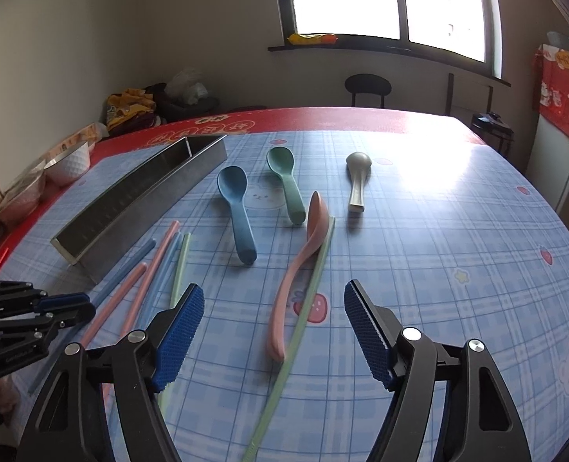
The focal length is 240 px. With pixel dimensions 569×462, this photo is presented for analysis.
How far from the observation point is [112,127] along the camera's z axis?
2.431ft

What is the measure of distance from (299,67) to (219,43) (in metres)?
0.469

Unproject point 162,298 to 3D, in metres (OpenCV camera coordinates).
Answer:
(-0.100, 0.057, 0.178)

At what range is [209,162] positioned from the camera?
0.326 m

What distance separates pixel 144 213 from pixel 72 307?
13.2 cm

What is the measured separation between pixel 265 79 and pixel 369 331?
1.365 meters

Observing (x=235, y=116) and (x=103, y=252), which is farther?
(x=235, y=116)

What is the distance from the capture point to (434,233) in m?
0.207

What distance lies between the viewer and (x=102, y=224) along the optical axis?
25.6 centimetres

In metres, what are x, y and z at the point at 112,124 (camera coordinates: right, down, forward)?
(-0.708, -0.441, 0.743)

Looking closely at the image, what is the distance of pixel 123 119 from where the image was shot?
0.759 meters

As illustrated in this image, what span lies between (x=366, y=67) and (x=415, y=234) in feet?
4.070

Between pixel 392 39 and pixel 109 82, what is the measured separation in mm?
1569

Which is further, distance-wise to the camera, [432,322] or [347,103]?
[347,103]

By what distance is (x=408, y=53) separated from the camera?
0.922 meters

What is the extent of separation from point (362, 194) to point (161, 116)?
110.5cm

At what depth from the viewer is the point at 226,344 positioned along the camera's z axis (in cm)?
14.8

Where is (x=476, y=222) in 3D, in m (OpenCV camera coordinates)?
(0.220, -0.009, 0.211)

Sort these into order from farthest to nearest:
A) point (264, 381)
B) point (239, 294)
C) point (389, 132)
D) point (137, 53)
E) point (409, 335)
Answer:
point (137, 53) > point (389, 132) > point (239, 294) > point (264, 381) > point (409, 335)

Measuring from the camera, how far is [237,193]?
0.871ft

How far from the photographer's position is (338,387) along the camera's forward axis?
120 millimetres

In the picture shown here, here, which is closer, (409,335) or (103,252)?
(409,335)

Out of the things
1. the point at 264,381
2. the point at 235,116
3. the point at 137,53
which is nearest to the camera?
the point at 264,381
